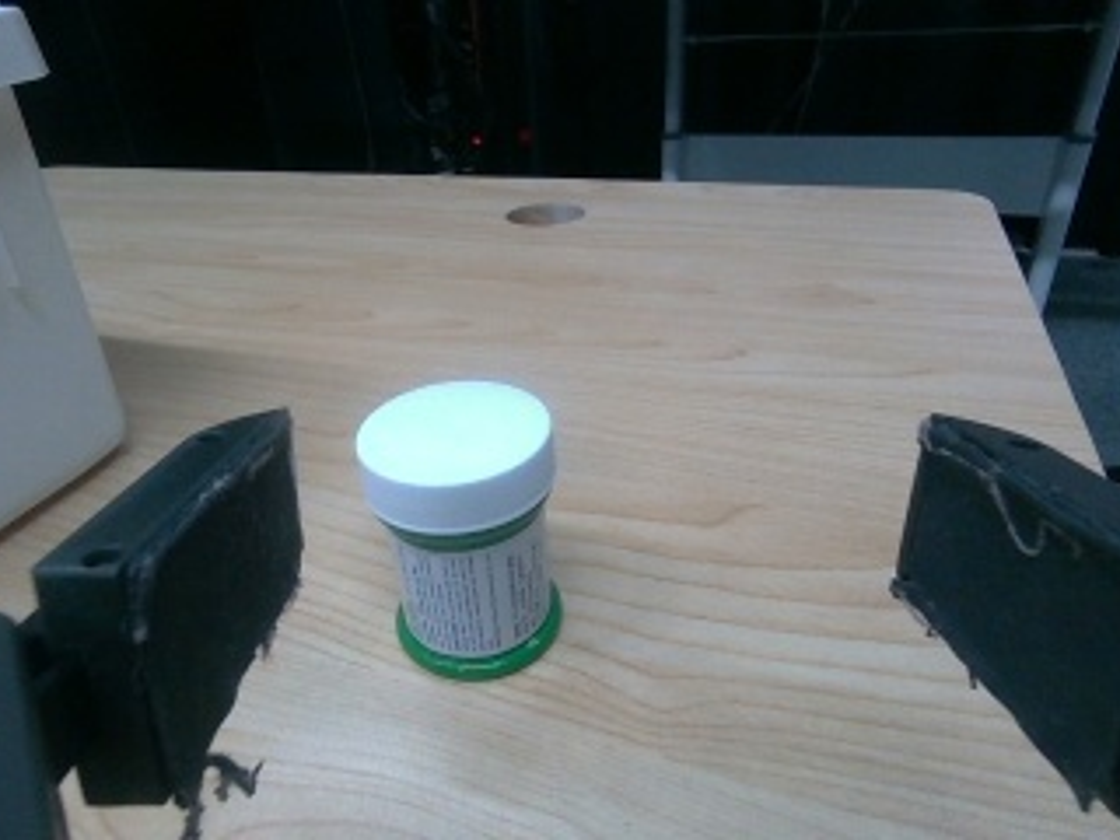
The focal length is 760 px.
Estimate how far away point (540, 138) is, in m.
1.978
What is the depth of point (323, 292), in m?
0.382
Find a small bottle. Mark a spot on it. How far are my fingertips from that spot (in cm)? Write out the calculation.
Where the fingertips would meet: pixel (584, 463), depth ≈ 11.2 cm
Small bottle: pixel (456, 453), depth ≈ 15.0 cm
Ahead = object depth − fingertip depth = 15.0 − 11.2 = 3.8 cm
Right of the fingertips ≈ -2.2 cm
Down from the fingertips ≈ 0.0 cm
Distance = √(ahead² + right² + down²) = √(3.8² + (-2.2)² + 0.0²) = 4.4 cm
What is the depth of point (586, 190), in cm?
51.2
